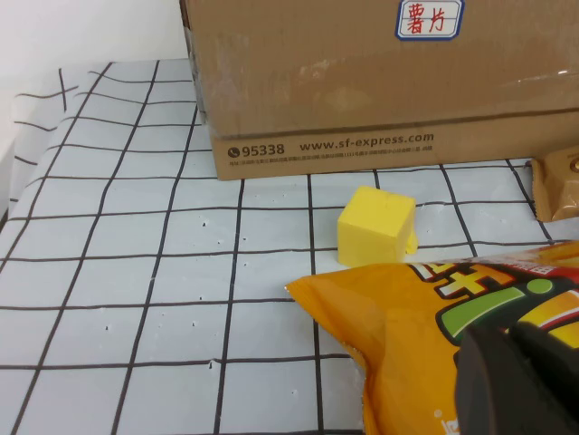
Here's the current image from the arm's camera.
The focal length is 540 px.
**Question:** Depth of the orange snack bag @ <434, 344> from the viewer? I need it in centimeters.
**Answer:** Around 21.4 centimeters

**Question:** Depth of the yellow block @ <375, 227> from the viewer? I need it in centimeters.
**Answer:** Around 30.2 centimeters

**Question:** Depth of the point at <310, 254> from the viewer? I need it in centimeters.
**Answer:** Around 34.0 centimeters

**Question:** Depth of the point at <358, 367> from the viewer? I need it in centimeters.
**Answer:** Around 27.6 centimeters

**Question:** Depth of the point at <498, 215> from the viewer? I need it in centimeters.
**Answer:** Around 35.8 centimeters

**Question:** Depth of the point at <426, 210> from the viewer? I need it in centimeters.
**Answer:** Around 36.6 centimeters

